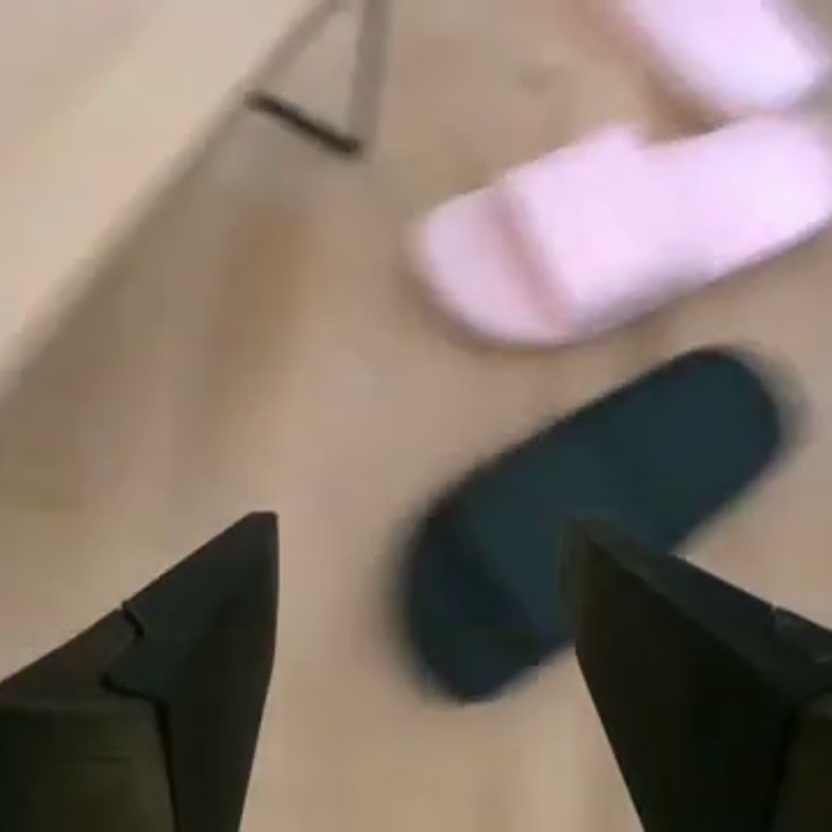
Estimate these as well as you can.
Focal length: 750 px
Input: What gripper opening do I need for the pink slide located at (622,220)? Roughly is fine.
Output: 9 centimeters
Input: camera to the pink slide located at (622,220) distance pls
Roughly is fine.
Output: 38 centimeters
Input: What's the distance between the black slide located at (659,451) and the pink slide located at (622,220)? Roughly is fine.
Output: 12 centimeters
